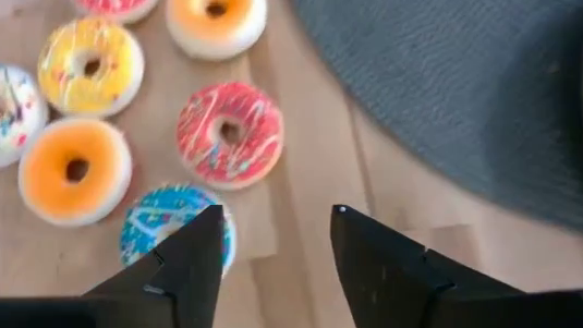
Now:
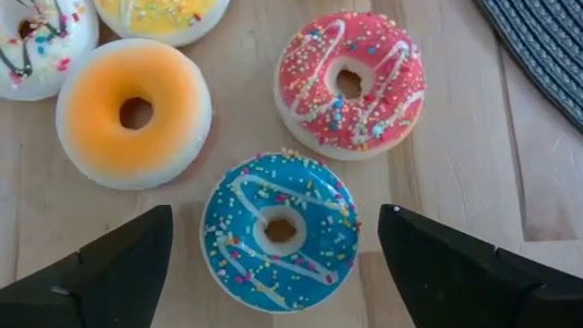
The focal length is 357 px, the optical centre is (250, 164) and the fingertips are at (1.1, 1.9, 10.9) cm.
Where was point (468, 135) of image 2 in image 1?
[327, 163]
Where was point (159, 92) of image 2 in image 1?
[92, 153]
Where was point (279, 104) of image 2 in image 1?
[177, 153]
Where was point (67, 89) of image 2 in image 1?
[24, 158]
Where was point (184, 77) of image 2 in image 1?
[109, 141]
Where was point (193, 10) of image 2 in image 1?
[112, 92]
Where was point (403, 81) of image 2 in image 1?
[261, 129]
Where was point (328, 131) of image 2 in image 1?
[209, 170]
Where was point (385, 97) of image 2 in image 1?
[248, 142]
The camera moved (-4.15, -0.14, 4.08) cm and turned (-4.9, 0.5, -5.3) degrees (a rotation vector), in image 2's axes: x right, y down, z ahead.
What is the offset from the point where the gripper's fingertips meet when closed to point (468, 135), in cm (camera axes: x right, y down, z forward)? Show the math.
Match in image 1: (327, 163)
Lens distortion: small
With the camera's turn undone = (327, 163) rotated by (4.9, -0.5, 5.3) degrees = (325, 139)
Shift in x = 325 - 468 = -143 px
Pixels from centre = 325 - 250 = 75 px
Depth = (focal length * move right - pixels from centre * move ahead) / shift = (357 * (-4.15) - 75 * 4.08) / (-143) = (-1481.55 - 306) / (-143) = -1787.55 / (-143) = 12.5 cm
Right of the camera = (x - centre x) * depth / focal length = (468 - 250) * 12.5 / 357 = 7.6 cm
Down from the camera = (y - centre y) * depth / focal length = (135 - 164) * 12.5 / 357 = -1.0 cm
Offset = (right, down, depth) - fingertips = (7.6, -1.0, 12.5) - (1.1, 1.9, 10.9) = (6.5, -2.9, 1.6) cm
Between the fingers? no
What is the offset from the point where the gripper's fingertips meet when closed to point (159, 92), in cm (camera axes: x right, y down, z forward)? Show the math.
Match in image 1: (92, 153)
Lens distortion: small
With the camera's turn undone = (92, 153) rotated by (4.9, -0.5, 5.3) degrees = (90, 107)
Shift in x = 90 - 159 = -69 px
Pixels from centre = 90 - 250 = -160 px
Depth = (focal length * move right - pixels from centre * move ahead) / shift = (357 * (-4.15) - (-160) * 4.08) / (-69) = (-1481.55 - (-652.8)) / (-69) = -828.75 / (-69) = 12.0 cm
Right of the camera = (x - centre x) * depth / focal length = (159 - 250) * 12.0 / 357 = -3.1 cm
Down from the camera = (y - centre y) * depth / focal length = (92 - 164) * 12.0 / 357 = -2.4 cm
Offset = (right, down, depth) - fingertips = (-3.1, -2.4, 12.0) - (1.1, 1.9, 10.9) = (-4.2, -4.3, 1.1) cm
Between the fingers? no
